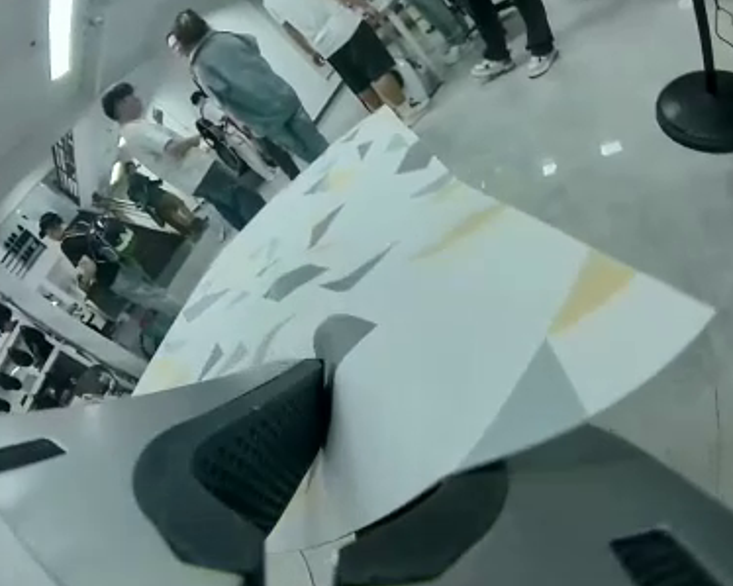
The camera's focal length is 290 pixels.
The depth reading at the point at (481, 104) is 1.4 meters.
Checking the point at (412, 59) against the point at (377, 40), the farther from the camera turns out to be the point at (412, 59).
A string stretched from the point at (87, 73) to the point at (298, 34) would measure 3.0 meters.
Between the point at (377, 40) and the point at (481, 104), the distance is 0.8 meters.
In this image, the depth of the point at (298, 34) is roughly 1.4 meters.
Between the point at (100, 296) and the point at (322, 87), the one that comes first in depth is the point at (100, 296).
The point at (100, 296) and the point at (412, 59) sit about 3.2 meters from each other.
